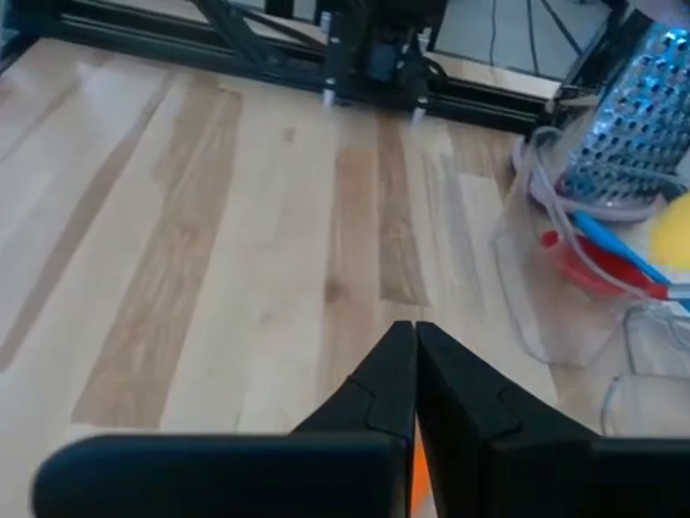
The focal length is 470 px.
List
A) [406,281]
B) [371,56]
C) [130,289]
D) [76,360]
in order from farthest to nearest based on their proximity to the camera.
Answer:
[371,56]
[406,281]
[130,289]
[76,360]

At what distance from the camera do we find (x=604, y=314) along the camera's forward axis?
1.279 ft

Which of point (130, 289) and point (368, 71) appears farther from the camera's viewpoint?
point (368, 71)

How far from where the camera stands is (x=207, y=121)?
468 millimetres

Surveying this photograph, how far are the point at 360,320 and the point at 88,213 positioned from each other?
0.221m

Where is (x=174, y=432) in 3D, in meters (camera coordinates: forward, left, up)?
(0.268, 0.096, -0.098)

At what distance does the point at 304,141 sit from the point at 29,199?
238 mm

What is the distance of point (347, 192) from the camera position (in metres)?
0.436

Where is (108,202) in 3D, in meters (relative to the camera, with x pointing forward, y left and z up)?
(0.374, 0.184, 0.044)

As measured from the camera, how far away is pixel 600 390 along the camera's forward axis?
338 mm

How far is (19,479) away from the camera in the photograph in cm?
24.0

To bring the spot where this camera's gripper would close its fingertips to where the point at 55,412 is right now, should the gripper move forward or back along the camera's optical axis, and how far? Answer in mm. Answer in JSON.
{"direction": "forward", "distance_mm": 156}

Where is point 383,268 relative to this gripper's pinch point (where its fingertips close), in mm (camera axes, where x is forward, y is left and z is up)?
(272, -15, 11)

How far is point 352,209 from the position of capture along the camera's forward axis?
42.2 centimetres

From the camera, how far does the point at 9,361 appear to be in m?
0.278

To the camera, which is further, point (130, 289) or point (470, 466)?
point (130, 289)

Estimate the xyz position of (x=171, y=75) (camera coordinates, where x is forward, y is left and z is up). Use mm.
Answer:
(511, 186, 197)

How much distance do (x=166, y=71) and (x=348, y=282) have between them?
1.094 ft

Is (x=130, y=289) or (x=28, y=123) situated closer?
(x=130, y=289)

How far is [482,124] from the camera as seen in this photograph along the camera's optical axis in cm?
56.7

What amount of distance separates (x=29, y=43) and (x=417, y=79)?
0.413 meters

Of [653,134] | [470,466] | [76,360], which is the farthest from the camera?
[653,134]

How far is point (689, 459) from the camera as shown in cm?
3.3

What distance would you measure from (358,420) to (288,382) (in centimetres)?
25.0

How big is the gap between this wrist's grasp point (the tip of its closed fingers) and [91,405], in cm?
23.6

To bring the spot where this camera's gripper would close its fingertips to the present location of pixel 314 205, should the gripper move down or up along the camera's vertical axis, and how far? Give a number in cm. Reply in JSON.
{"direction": "up", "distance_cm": 6.7}

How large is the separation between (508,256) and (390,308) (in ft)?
0.447
